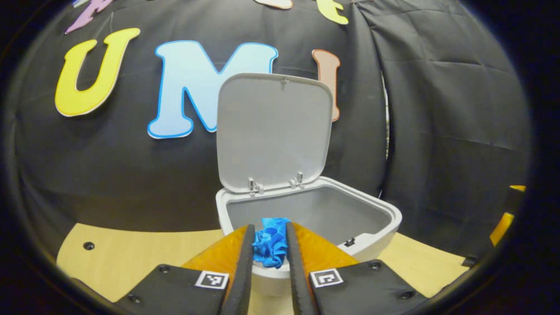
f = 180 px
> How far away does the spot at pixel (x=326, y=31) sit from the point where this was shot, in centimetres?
62.4 cm
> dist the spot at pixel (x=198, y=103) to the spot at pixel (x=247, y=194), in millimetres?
338 mm
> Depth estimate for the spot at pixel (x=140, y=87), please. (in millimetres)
358 mm
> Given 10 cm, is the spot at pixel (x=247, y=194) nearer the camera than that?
Nope
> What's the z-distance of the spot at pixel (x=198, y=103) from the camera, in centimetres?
44.5 cm
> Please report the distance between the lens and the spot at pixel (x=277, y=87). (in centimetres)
28.0 cm
